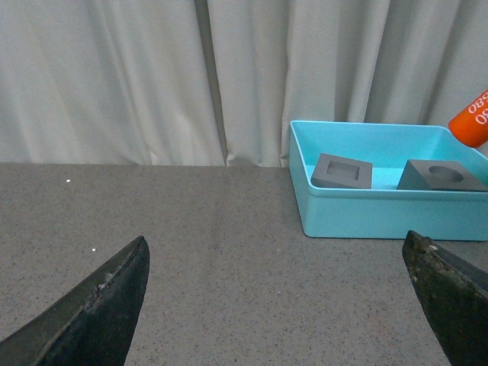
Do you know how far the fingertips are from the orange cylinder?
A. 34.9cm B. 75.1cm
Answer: A
